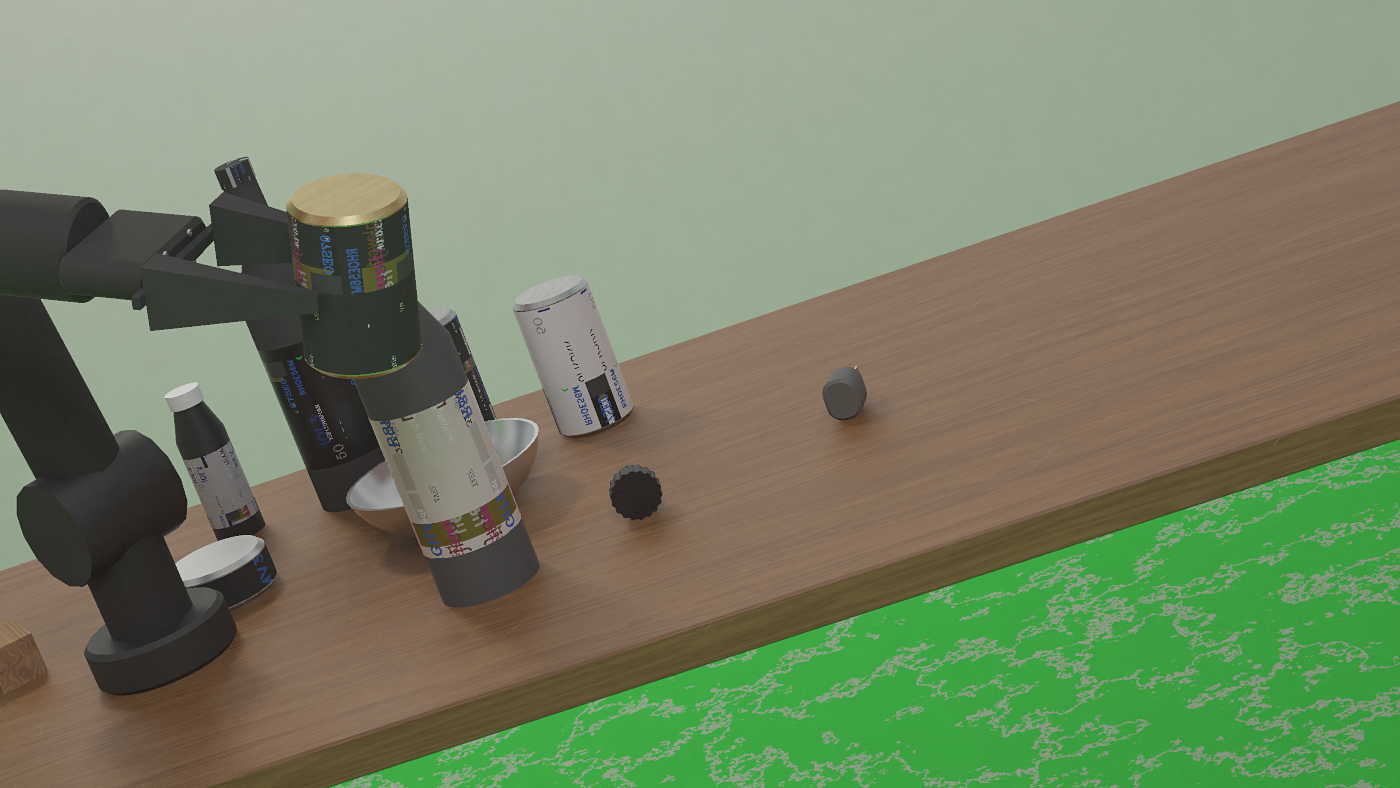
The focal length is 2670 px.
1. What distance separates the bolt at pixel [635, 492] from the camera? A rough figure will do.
196 centimetres.
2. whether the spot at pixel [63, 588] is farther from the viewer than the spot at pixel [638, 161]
No.
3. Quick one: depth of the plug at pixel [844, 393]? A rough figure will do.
201 centimetres.
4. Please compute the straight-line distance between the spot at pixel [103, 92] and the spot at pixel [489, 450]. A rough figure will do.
263 centimetres.
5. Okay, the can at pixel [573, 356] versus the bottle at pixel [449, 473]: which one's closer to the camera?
The bottle.
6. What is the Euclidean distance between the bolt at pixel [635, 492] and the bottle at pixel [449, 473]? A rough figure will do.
15 centimetres.
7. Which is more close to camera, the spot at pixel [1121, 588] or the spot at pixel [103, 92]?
The spot at pixel [1121, 588].
